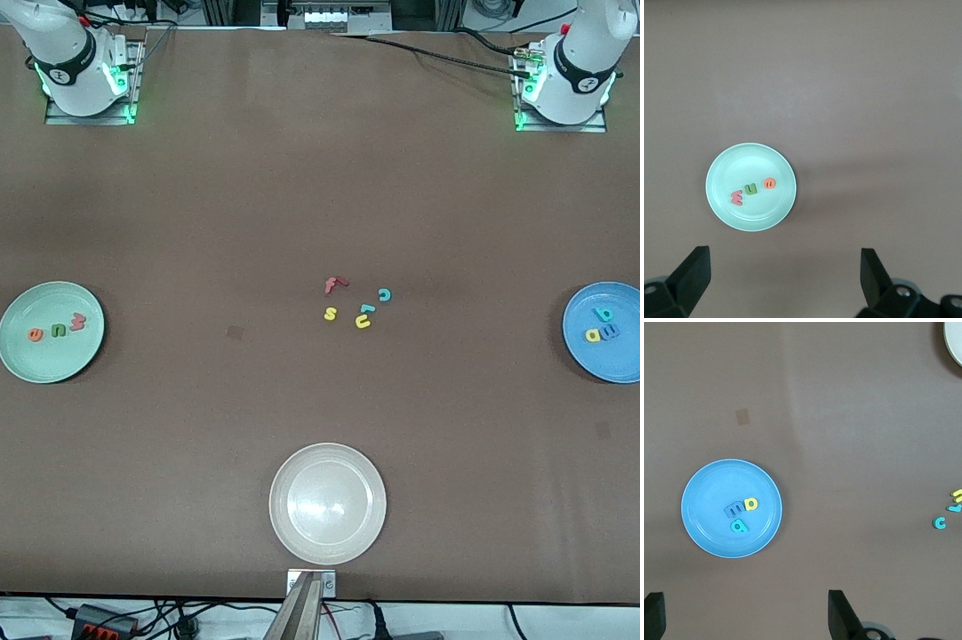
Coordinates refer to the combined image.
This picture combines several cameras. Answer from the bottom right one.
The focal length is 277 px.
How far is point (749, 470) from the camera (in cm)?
55.0
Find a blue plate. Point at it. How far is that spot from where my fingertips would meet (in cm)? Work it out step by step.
Where the fingertips would meet: at (748, 596), depth ~ 16.4 cm
Blue plate: at (702, 520), depth ~ 56.3 cm
Ahead = object depth - fingertip depth = 56.3 - 16.4 = 39.9 cm
Right of the fingertips ~ -11.7 cm
Down from the fingertips ~ -0.4 cm
Total distance = sqrt(ahead**2 + right**2 + down**2) = sqrt(39.9**2 + (-11.7)**2 + (-0.4)**2) = 41.6 cm
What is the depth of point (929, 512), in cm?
57.4
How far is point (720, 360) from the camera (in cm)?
53.6
